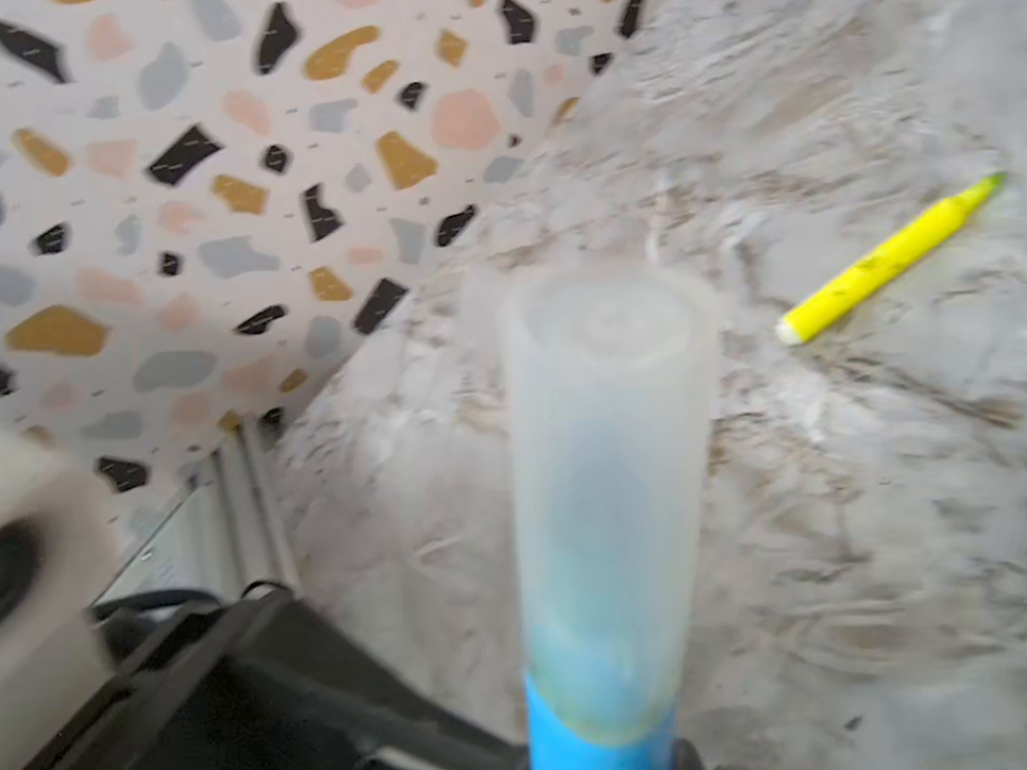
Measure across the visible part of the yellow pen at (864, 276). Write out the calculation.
Real size ~ 12.6 cm
Edges: (780, 340), (1002, 174)
Size in pixels = sqrt((1002 - 780)**2 + (340 - 174)**2) = 277 px
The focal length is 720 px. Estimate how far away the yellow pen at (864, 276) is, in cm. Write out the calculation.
Distance from the camera = focal length * real size / size in pixels = 720 * 12.6 / 277 = 32.8 cm
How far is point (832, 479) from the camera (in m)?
0.32
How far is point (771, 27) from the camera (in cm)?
50.8
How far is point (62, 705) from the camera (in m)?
0.15
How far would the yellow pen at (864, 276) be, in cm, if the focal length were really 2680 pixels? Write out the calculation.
Distance from the camera = focal length * real size / size in pixels = 2680 * 12.6 / 277 = 121.9 cm
